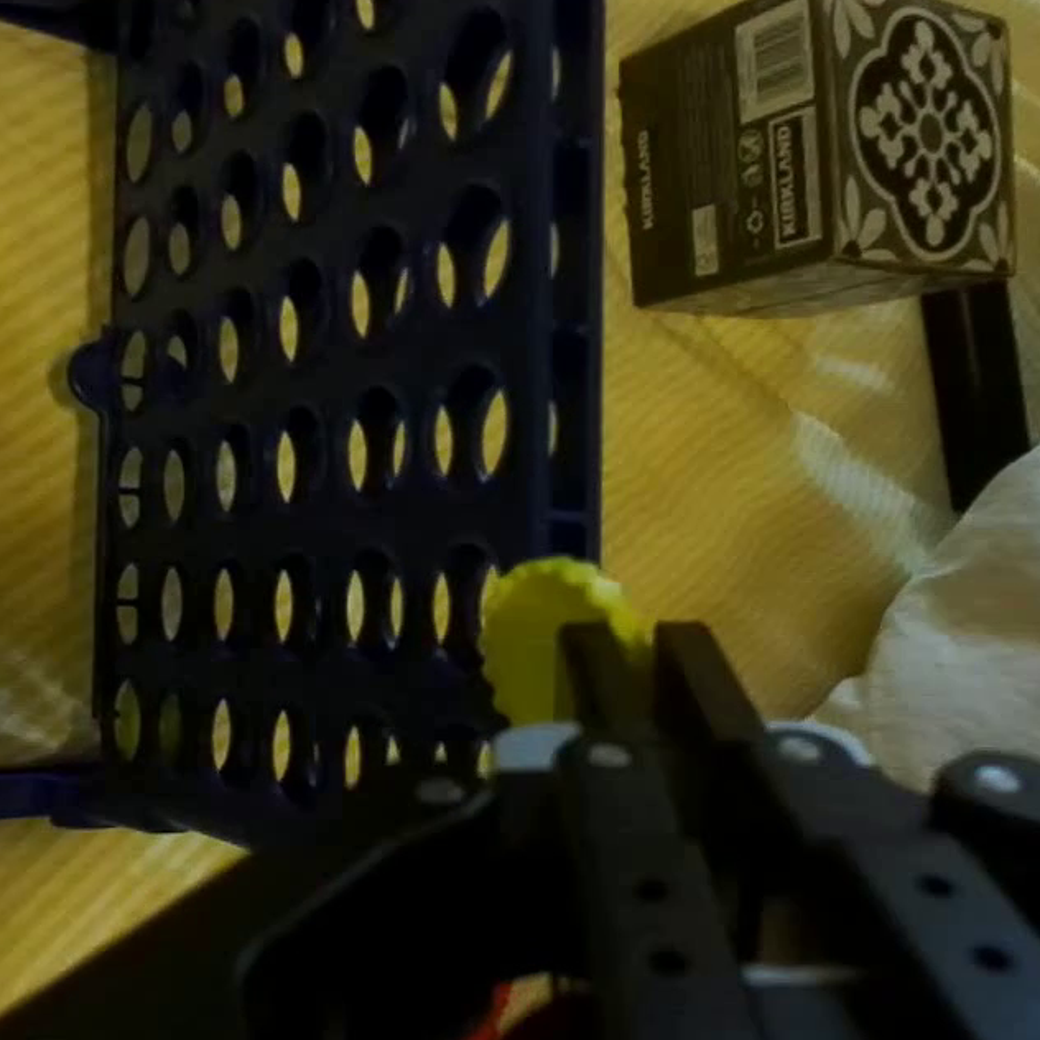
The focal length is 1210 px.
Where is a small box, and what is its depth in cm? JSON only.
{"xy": [820, 109], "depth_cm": 47.3}
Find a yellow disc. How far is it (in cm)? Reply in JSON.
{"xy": [557, 594], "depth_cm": 17.3}
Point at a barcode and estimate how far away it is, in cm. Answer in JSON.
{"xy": [775, 55], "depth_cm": 48.5}
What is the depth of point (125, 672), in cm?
35.6
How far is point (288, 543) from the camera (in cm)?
28.5
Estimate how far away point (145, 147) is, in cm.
36.3
